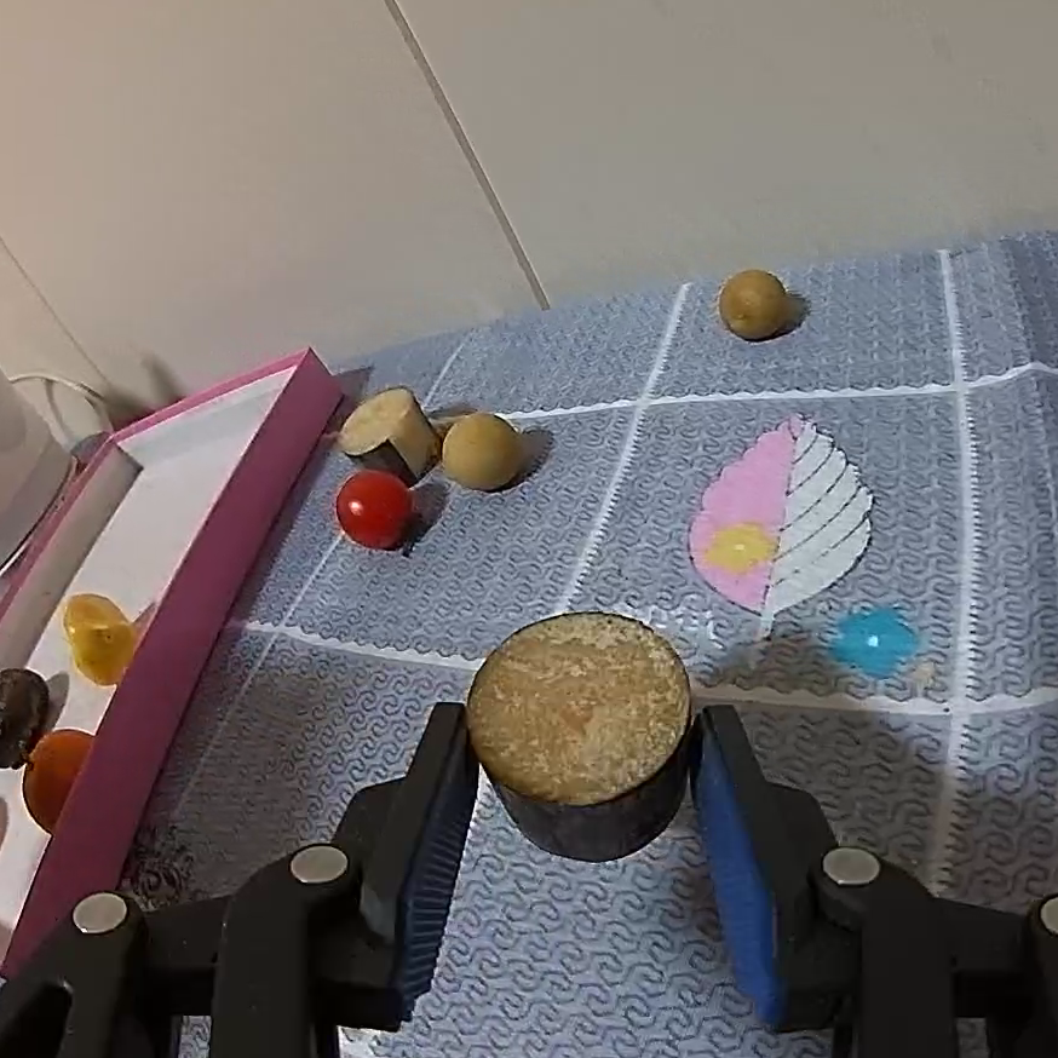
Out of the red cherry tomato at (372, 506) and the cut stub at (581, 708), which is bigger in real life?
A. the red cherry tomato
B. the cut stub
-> B
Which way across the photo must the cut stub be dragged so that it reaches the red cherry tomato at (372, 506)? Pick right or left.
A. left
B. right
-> A
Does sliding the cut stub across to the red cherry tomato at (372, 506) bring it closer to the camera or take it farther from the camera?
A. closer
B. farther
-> B
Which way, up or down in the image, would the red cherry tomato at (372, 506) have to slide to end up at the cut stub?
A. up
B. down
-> B
